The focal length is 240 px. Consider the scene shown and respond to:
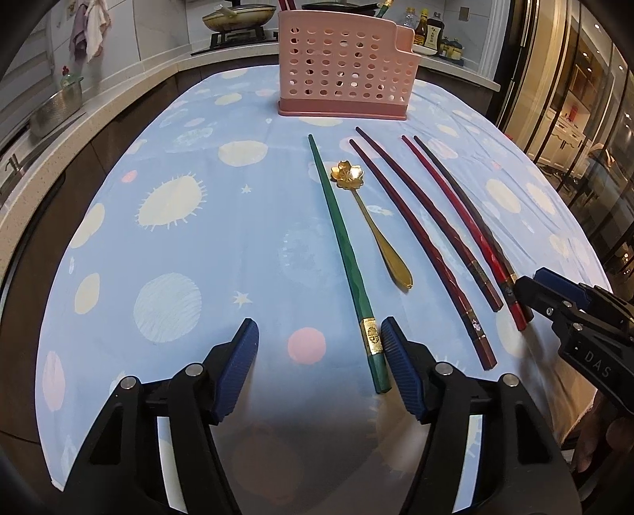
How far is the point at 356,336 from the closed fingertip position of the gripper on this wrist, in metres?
0.023

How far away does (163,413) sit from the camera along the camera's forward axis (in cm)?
5.8

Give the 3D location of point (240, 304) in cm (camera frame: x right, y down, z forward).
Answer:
(-4.3, 2.6, 13.0)

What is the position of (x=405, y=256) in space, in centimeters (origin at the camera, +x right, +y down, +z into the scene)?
(5.8, 0.0, 15.4)

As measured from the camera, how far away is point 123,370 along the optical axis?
9.7cm

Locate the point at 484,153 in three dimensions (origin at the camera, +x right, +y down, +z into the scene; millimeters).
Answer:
(239, -148, 267)

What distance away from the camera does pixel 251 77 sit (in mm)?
401

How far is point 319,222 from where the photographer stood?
16.8 cm

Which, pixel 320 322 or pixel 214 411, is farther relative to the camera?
pixel 320 322

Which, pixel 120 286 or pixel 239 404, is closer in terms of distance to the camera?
pixel 239 404

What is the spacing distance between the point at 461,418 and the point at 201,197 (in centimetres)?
20.9

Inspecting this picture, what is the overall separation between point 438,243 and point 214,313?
0.156 m

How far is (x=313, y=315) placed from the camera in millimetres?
129

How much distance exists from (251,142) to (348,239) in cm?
15.6

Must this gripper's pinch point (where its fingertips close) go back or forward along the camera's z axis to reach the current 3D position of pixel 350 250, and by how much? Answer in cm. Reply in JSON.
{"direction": "forward", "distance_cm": 2.3}

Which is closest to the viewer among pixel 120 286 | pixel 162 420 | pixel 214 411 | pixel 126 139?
pixel 214 411

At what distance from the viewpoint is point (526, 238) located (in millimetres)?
176

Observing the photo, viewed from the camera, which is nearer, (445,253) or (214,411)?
(214,411)

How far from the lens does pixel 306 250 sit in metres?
0.153

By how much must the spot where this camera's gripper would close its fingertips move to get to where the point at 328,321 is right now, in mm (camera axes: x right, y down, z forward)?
(6, -1, -4)

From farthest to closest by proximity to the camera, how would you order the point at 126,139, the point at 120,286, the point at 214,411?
1. the point at 126,139
2. the point at 120,286
3. the point at 214,411

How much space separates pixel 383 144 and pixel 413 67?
141 millimetres

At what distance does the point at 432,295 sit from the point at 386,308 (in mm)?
33

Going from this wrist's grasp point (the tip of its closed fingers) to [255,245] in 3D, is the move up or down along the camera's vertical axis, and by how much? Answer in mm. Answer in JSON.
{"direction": "up", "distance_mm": 42}

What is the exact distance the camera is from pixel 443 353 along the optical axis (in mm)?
116

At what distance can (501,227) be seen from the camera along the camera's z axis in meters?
0.180

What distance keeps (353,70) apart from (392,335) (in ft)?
0.966
